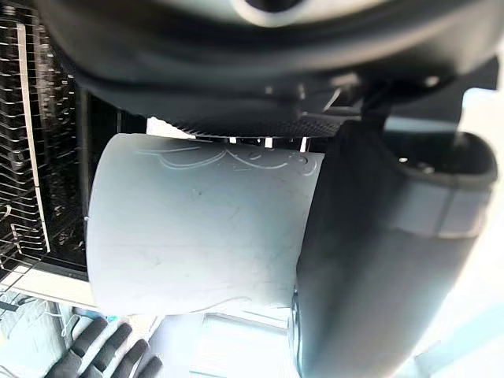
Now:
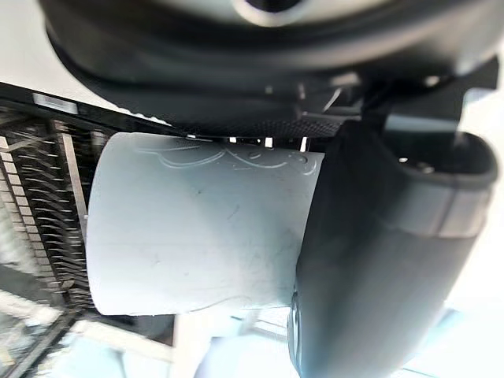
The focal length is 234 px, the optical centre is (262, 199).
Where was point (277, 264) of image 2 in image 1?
moved
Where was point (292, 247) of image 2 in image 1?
moved
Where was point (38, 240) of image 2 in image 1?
out of view
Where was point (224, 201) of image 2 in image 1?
moved
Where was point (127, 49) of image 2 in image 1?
on the gripper
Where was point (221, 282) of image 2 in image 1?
moved
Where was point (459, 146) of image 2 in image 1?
on the gripper
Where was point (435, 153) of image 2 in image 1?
on the gripper
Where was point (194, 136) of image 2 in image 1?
on the gripper
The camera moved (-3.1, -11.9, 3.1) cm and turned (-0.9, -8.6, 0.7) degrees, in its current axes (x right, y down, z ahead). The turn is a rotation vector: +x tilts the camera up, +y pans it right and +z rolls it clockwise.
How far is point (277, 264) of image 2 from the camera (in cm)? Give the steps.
In image 1: it moved, so can't triangulate
Estimated depth ≈ 7.6 cm
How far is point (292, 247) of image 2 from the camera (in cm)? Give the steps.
In image 1: it moved, so can't triangulate
Estimated depth ≈ 7.5 cm
